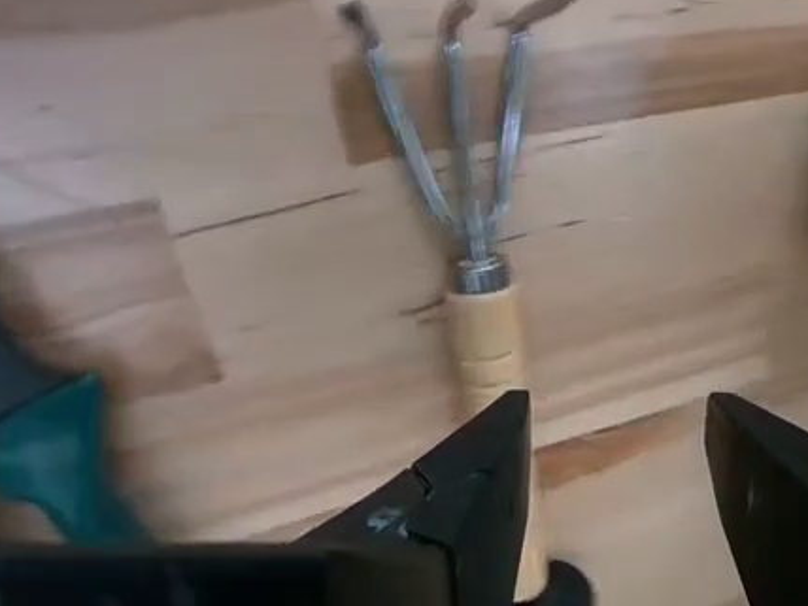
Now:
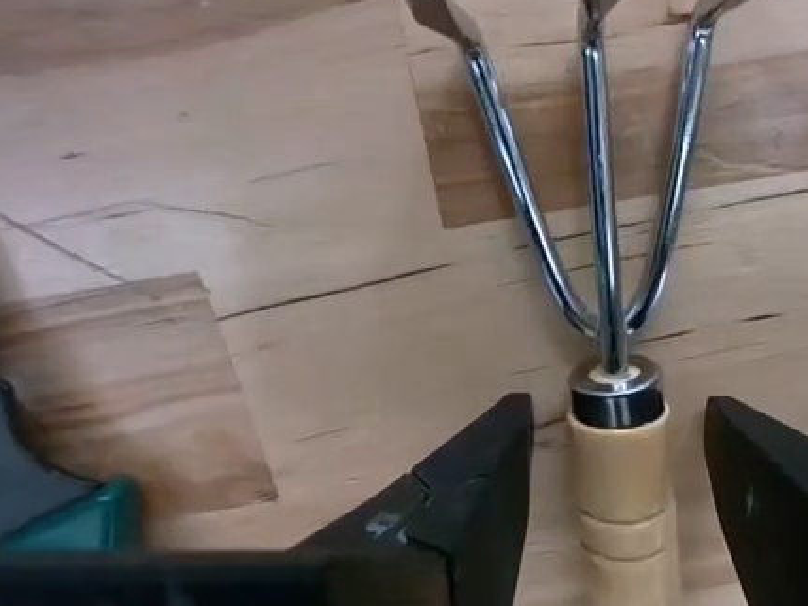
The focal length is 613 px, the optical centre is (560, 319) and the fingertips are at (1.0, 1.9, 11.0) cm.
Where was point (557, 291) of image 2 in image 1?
[437, 206]
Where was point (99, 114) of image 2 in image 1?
[70, 77]
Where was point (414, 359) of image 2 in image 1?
[329, 261]
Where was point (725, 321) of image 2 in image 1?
[545, 226]
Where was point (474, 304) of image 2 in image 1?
[373, 219]
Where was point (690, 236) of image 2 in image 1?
[521, 169]
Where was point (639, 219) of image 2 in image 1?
[484, 158]
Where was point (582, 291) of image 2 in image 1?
[452, 207]
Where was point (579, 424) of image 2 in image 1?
[452, 295]
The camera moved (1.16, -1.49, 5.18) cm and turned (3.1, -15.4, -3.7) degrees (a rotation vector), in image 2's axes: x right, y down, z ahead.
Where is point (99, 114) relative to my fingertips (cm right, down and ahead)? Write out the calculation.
Same point in image 1: (70, 77)
Lens distortion: small
With the camera's turn undone = (70, 77) rotated by (-3.1, 15.4, 3.7) degrees = (315, 126)
Parallax in x = 315 - 99 = 216 px
Pixels from centre = 315 - 560 = -245 px
Depth = (focal length × move right - pixels from centre × move ahead) / parallax = (613 × 1.16 - (-245) × 5.18) / 216 = (711.08 - (-1269.1)) / 216 = 1980.18 / 216 = 9.2 cm
Right of the camera = (x - centre x) × depth / focal length = (99 - 560) × 9.2 / 613 = -6.9 cm
Down from the camera = (y - centre y) × depth / focal length = (114 - 319) × 9.2 / 613 = -3.1 cm
From the fingertips = (right, down, depth) - fingertips = (-6.9, -3.1, 9.2) - (1.0, 1.9, 11.0) = (-7.9, -5.0, -1.8) cm
If I closed now, would that point be between the fingertips? no
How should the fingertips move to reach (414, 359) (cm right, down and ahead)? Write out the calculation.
Same point in image 1: (329, 261)
Lens distortion: small
With the camera's turn undone = (329, 261) rotated by (-3.1, 15.4, 3.7) degrees = (507, 288)
Parallax in x = 507 - 414 = 93 px
Pixels from centre = 507 - 560 = -53 px
Depth = (focal length × move right - pixels from centre × move ahead) / parallax = (613 × 1.16 - (-53) × 5.18) / 93 = (711.08 - (-274.54)) / 93 = 985.62 / 93 = 10.6 cm
Right of the camera = (x - centre x) × depth / focal length = (414 - 560) × 10.6 / 613 = -2.5 cm
Down from the camera = (y - centre y) × depth / focal length = (359 - 319) × 10.6 / 613 = 0.7 cm
From the fingertips = (right, down, depth) - fingertips = (-2.5, 0.7, 10.6) - (1.0, 1.9, 11.0) = (-3.5, -1.2, -0.4) cm
If I closed now, would that point be between the fingertips? maybe
